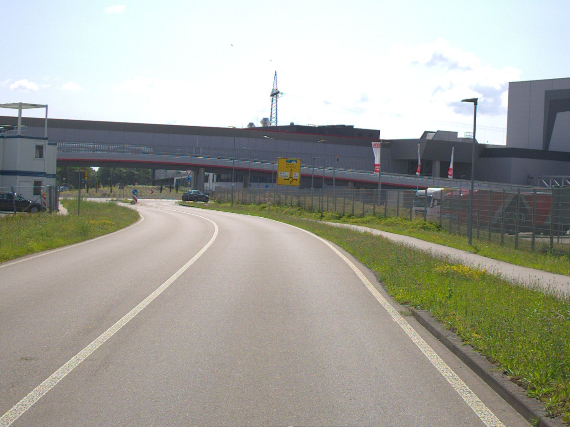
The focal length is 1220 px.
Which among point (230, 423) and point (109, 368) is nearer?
point (230, 423)

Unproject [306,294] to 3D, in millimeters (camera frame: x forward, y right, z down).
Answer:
(18605, 336, 1220)

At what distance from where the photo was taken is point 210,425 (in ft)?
26.5

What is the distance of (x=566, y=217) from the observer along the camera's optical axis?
115 feet

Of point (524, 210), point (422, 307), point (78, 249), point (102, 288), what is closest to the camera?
point (422, 307)

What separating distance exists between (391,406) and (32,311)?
755cm

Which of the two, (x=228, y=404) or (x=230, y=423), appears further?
(x=228, y=404)

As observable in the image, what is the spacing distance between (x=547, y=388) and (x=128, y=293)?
10340mm

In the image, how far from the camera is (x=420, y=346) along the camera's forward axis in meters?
12.4

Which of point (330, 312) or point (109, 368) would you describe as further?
point (330, 312)

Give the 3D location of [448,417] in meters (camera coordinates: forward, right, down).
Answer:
(8.45, 1.13, 1.41)

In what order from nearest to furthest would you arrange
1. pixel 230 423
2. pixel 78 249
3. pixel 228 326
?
pixel 230 423 → pixel 228 326 → pixel 78 249

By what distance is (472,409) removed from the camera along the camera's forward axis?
8650mm

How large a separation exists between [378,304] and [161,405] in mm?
8698

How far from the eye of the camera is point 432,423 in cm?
822

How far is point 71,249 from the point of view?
30254mm

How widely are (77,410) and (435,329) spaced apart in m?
6.23

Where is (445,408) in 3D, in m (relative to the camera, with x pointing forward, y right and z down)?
(8.73, 1.15, 1.39)

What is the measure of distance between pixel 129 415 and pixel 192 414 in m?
0.43

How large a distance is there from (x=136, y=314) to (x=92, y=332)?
1.97 m

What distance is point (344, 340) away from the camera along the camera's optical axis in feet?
42.5

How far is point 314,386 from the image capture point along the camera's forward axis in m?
9.73

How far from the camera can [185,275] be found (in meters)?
21.7
